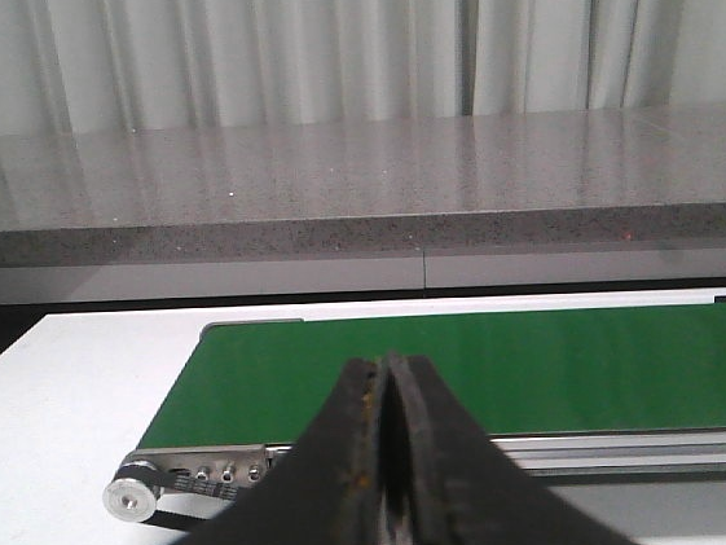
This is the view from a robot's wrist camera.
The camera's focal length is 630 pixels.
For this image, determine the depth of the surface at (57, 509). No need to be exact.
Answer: 0.42 m, roughly.
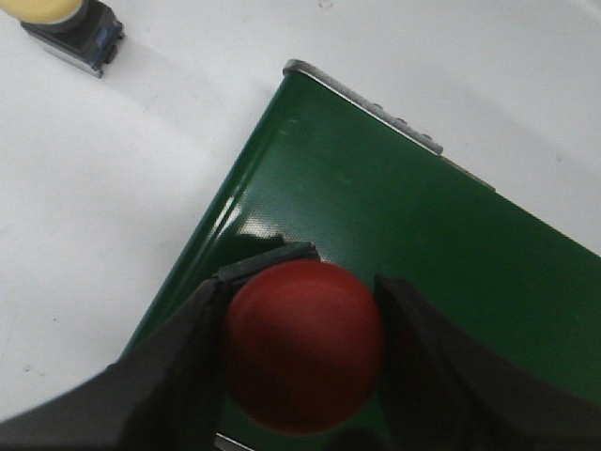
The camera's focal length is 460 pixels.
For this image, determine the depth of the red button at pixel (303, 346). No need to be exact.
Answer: 0.10 m, roughly.
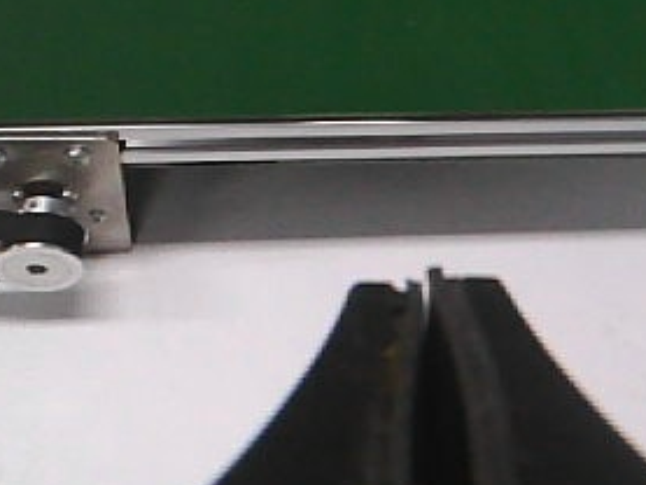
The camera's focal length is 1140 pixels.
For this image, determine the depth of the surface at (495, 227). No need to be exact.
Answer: 0.42 m, roughly.
